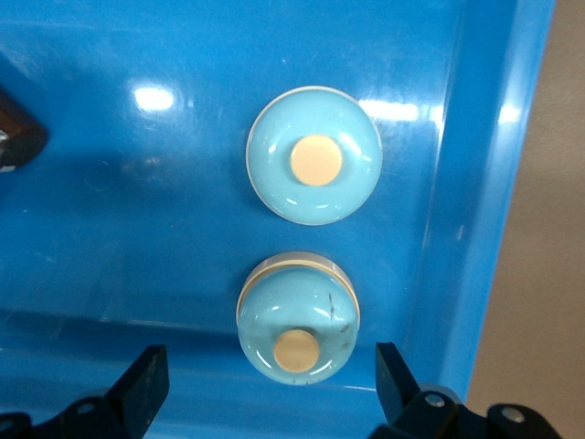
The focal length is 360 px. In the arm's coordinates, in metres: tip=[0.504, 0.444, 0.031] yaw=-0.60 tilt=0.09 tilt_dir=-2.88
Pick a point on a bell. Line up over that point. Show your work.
Bell: pixel (297, 327)
Going straight down, the gripper lands at: (271, 349)
Gap right in the image ≈ 0.012 m
Gap up in the image ≈ 0.014 m
Image right, in the arm's axes = (cos(yaw), sin(yaw)) = (cos(-0.60), sin(-0.60)) = (0.825, -0.565)
Image up, in the arm's axes = (-sin(yaw), cos(yaw)) = (0.565, 0.825)
Move = gap right * image right + gap up * image up = 0.012 * (0.825, -0.565) + 0.014 * (0.565, 0.825) = (0.018, 0.005) m
Goal = tip + move = (0.504, 0.444) + (0.018, 0.005) = (0.522, 0.449) m
Length of the move = sqrt(0.018^2 + 0.005^2) = 0.019 m
Already lined up (within 0.02 m)? 0.019 < 0.02, so yes
